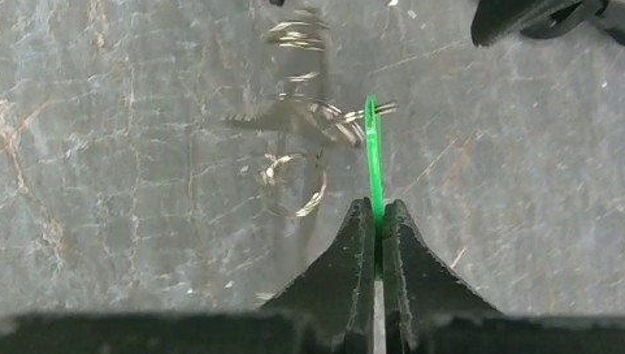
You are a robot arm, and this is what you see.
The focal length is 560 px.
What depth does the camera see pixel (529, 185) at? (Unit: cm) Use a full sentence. Measured from the camera, pixel (529, 185) is 47 cm away.
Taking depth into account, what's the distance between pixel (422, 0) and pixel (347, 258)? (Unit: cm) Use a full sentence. The 3D distance between pixel (422, 0) and pixel (347, 258) comes to 34 cm.
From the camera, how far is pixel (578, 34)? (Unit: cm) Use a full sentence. Along the camera's viewing axis, pixel (578, 34) is 48 cm out.
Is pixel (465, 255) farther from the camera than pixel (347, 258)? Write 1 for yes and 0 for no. 1
